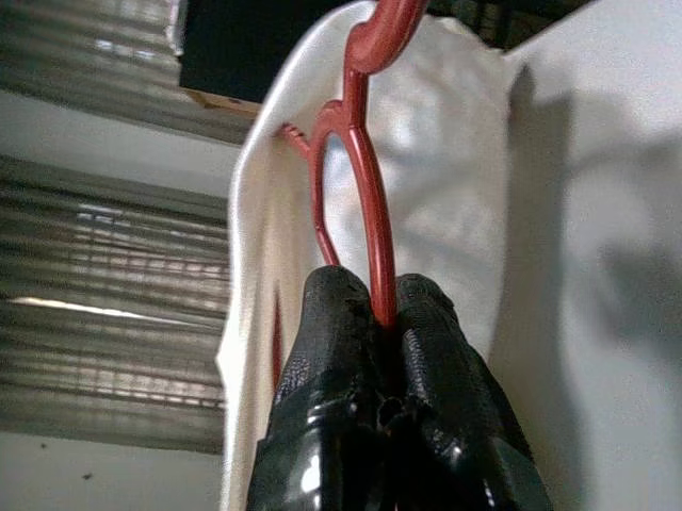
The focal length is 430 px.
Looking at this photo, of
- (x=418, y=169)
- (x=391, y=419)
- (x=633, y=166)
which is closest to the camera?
(x=391, y=419)

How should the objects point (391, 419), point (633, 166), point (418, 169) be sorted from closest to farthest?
1. point (391, 419)
2. point (633, 166)
3. point (418, 169)

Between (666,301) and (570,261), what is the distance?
4.7cm

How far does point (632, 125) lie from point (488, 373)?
0.521ft

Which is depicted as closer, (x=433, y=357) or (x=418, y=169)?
(x=433, y=357)

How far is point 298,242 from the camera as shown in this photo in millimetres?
189

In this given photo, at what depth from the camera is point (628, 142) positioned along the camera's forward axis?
174 millimetres

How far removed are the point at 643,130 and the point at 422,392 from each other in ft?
0.543

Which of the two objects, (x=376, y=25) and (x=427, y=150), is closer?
(x=376, y=25)

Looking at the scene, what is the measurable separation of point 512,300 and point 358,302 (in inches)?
6.92

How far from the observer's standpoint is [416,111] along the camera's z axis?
0.235 m

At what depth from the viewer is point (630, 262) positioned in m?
0.162

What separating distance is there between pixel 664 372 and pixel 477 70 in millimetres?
195

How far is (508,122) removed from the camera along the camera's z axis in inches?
10.47

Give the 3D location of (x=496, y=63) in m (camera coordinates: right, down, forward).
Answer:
(0.099, -0.120, 0.275)

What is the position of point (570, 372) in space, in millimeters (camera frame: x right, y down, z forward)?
(96, 51, 180)

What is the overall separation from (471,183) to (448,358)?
7.50 inches

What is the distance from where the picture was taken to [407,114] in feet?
0.765

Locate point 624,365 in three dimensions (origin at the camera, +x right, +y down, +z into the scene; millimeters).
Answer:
(103, 42, 156)

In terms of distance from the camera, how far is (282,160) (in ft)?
0.614

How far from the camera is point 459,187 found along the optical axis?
9.28 inches

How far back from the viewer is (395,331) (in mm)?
77

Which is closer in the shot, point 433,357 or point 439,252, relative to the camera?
point 433,357
